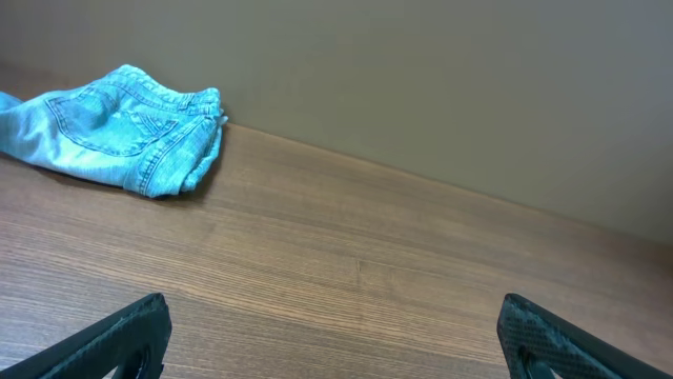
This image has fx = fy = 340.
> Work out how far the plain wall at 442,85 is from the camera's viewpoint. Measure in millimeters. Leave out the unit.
551
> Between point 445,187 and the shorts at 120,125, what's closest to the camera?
shorts at 120,125
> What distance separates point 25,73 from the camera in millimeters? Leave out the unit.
536
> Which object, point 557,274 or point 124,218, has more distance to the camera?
point 557,274
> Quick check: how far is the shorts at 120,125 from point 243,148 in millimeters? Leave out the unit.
164
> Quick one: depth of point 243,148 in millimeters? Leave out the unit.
529
